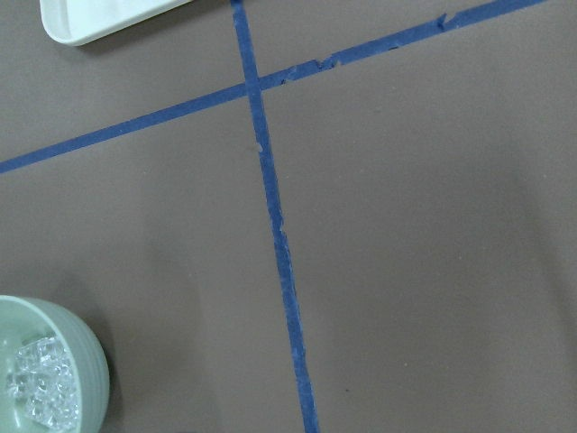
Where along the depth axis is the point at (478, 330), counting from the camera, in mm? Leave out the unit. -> 245
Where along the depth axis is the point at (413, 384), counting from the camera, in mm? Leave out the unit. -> 254
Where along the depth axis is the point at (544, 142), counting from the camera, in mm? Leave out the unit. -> 240
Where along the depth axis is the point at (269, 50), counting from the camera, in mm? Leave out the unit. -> 295
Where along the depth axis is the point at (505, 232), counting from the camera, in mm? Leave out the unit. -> 244
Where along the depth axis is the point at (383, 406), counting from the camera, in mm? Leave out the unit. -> 259
